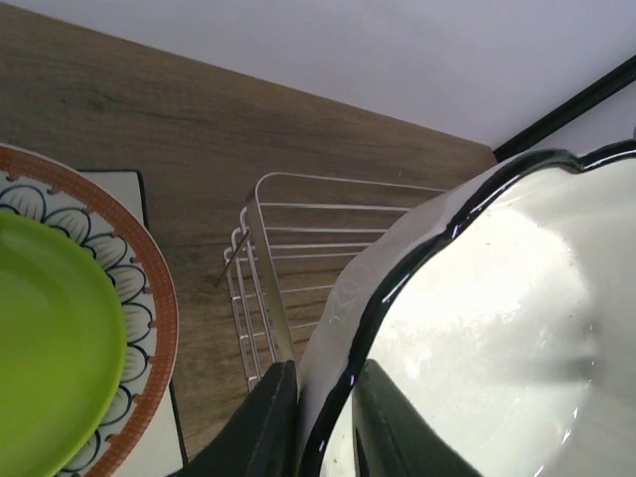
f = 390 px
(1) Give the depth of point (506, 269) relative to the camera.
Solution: That's 13.4 cm.
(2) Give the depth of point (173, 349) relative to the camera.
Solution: That's 22.2 cm.
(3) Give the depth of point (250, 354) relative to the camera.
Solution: That's 31.1 cm.
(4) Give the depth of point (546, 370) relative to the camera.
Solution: That's 14.3 cm.
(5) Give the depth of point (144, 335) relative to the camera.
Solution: That's 22.8 cm.
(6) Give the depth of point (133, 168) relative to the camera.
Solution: That's 32.4 cm.
